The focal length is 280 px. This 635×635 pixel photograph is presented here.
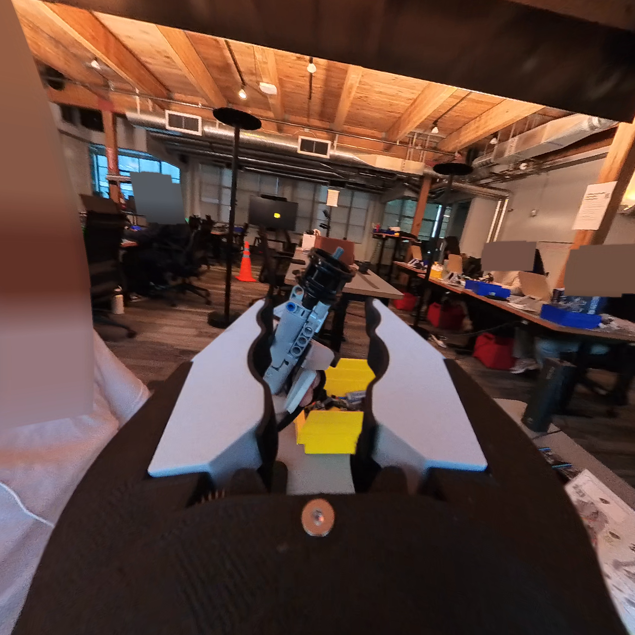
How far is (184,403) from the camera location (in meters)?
0.077

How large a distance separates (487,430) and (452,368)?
0.022 meters

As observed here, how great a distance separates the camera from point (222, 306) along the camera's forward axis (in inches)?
140.36

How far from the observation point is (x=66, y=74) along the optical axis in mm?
4951

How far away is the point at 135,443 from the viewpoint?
0.067m

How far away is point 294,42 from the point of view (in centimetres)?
239.0

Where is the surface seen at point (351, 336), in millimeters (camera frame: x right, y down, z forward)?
(397, 234, 3236)

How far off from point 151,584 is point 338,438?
495 mm

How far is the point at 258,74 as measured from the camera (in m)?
4.883

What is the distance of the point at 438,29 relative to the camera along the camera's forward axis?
2309mm

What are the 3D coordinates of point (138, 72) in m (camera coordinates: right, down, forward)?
(-3.082, -4.215, 5.041)

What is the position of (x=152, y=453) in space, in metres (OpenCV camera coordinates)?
(-0.037, 0.031, 0.065)

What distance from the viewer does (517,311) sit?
222.7 cm

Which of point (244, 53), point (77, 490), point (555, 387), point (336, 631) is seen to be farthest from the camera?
point (244, 53)

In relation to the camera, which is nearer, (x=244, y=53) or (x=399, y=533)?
(x=399, y=533)

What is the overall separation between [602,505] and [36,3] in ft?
20.490

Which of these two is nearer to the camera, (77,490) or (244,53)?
(77,490)

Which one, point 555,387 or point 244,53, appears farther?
point 244,53

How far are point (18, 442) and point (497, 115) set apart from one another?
6.382 metres

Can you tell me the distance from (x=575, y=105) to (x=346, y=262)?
244.2cm

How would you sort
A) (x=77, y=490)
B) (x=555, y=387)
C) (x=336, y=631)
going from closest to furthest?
1. (x=336, y=631)
2. (x=77, y=490)
3. (x=555, y=387)

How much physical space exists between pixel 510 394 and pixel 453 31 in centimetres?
302.1

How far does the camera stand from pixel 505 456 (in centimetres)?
6.2
